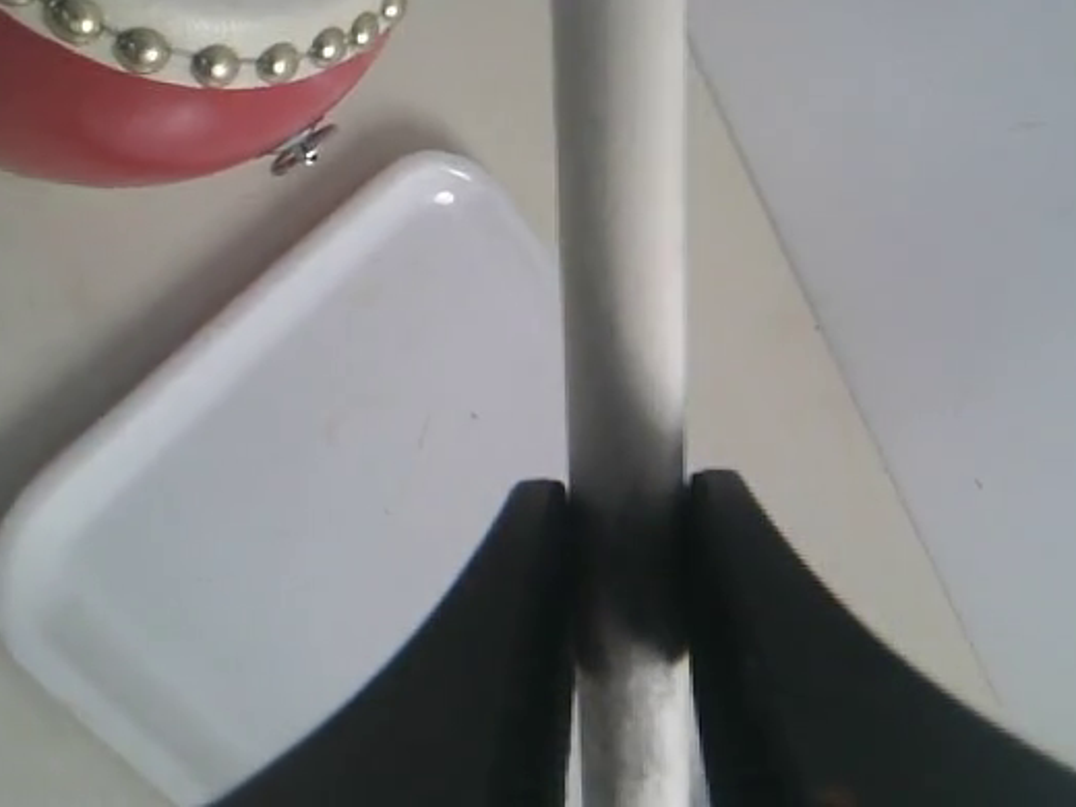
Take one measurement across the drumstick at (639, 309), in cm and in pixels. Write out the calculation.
Real size ≈ 1.2 cm
Edge pixels: (566, 310), (684, 309)
Size in pixels = √((684 - 566)² + (310 - 309)²) = 118 px
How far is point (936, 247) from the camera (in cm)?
43.2
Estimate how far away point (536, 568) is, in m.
0.09
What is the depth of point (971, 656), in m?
0.53
